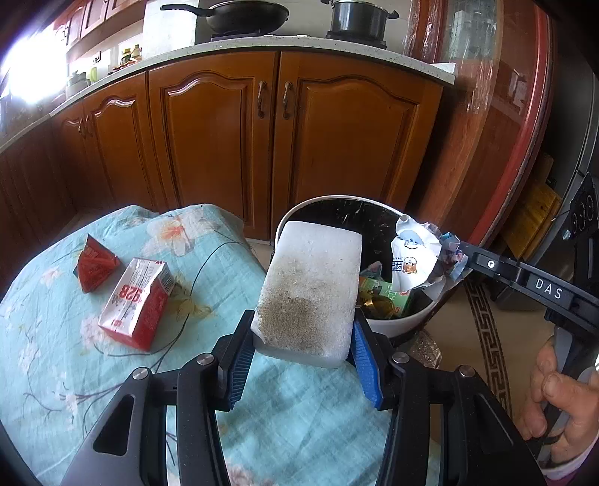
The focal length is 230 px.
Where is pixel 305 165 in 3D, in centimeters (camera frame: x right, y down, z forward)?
(0.5, -27.5, 67.1)

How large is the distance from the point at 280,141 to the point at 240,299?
0.554 m

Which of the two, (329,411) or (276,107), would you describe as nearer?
(329,411)

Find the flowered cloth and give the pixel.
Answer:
(56,354)

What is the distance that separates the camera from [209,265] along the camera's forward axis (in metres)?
0.240

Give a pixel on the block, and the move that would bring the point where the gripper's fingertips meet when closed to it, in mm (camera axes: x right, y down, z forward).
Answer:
(310, 288), offset (4, -18, -9)

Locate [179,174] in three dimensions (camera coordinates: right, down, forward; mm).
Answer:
(-450, -297, 729)

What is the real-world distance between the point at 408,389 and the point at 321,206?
0.281 metres

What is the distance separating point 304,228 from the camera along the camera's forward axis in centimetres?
14.8

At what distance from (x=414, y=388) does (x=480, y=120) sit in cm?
64.4

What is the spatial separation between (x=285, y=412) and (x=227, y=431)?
4.7 cm

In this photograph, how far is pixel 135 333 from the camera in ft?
0.490

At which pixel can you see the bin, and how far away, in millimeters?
(404,325), 195 millimeters

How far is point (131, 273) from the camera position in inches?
7.40

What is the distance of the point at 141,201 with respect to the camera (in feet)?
2.713

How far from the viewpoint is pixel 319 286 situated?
0.122 metres

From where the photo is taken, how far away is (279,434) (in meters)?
0.134

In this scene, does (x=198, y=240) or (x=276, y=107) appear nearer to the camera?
(x=198, y=240)

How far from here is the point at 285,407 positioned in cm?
14.9

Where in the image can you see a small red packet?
(95, 267)

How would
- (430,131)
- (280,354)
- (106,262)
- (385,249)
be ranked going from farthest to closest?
(430,131) > (385,249) > (106,262) > (280,354)
